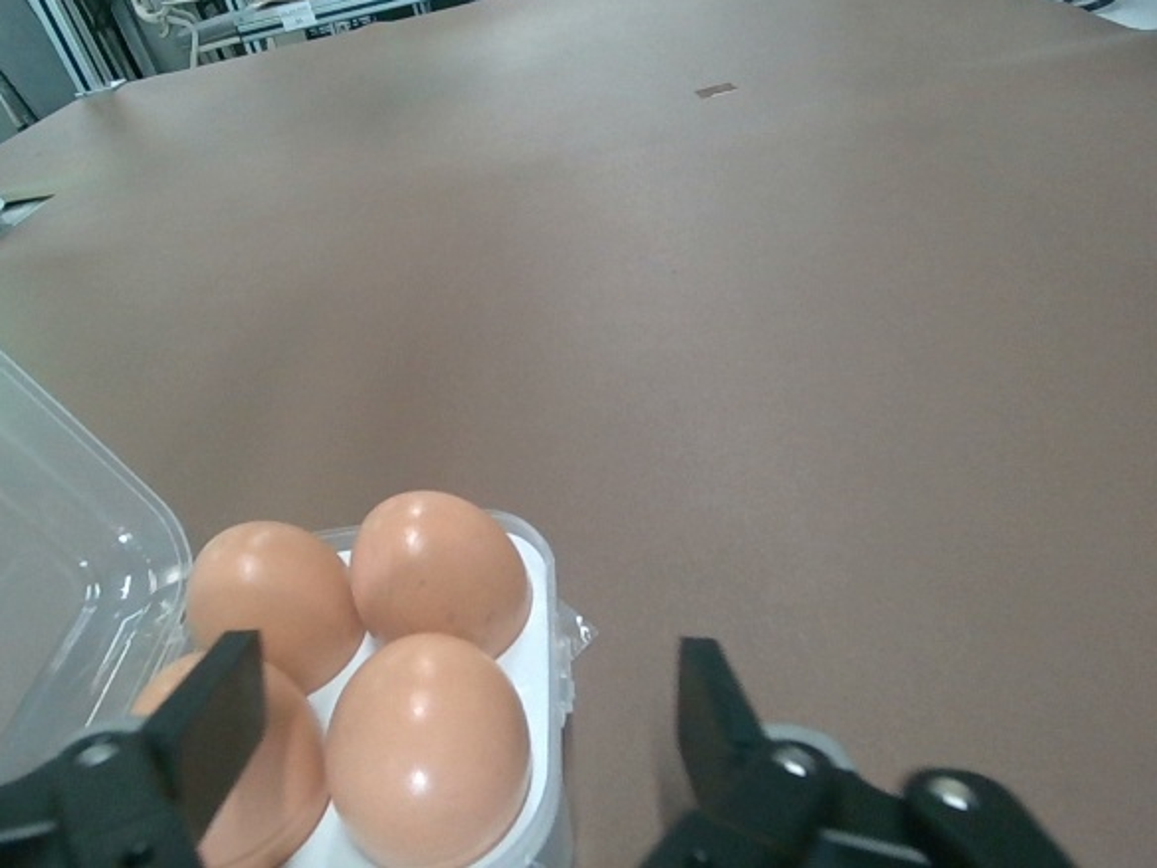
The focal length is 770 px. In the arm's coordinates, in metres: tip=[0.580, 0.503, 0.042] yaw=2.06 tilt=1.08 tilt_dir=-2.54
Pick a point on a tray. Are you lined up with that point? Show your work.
Tray: at (557, 654)
Going straight down, the gripper lands at: (477, 674)
Gap right in the image: about 0.015 m
Gap up in the image: about 0.010 m
Image right, in the arm's axes = (cos(yaw), sin(yaw)) = (cos(2.06), sin(2.06)) = (-0.470, 0.883)
Image up, in the arm's axes = (-sin(yaw), cos(yaw)) = (-0.883, -0.470)
Move = gap right * image right + gap up * image up = 0.015 * (-0.470, 0.883) + 0.010 * (-0.883, -0.470) = (-0.016, 0.009) m
New position = tip + move = (0.580, 0.503) + (-0.016, 0.009) = (0.564, 0.512) m
Length of the move = sqrt((-0.016)^2 + 0.009^2) = 0.018 m
Lined up (within 0.02 m)? 0.018 < 0.02, so yes
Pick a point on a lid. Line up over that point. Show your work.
Lid: at (8, 510)
Going straight down, the gripper lands at: (477, 674)
Gap right in the image: about -0.118 m
Gap up in the image: about 0.045 m
Image right, in the arm's axes = (cos(yaw), sin(yaw)) = (cos(2.06), sin(2.06)) = (-0.470, 0.883)
Image up, in the arm's axes = (-sin(yaw), cos(yaw)) = (-0.883, -0.470)
Move = gap right * image right + gap up * image up = -0.118 * (-0.470, 0.883) + 0.045 * (-0.883, -0.470) = (0.016, -0.125) m
New position = tip + move = (0.580, 0.503) + (0.016, -0.125) = (0.596, 0.378) m
Length of the move = sqrt(0.016^2 + (-0.125)^2) = 0.126 m
Lined up before moving (within 0.02 m)? 0.126 >= 0.02, so no
